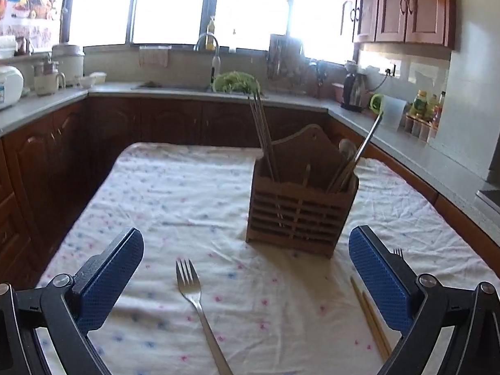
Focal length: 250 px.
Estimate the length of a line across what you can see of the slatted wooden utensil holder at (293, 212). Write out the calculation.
True size ≈ 19.1 cm
Opposite edges: (293, 248), (315, 125)
Size in the image = √((315 - 293)² + (248 - 125)²) = 125 px
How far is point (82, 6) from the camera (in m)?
1.623
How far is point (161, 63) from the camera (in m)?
1.718
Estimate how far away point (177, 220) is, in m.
0.411
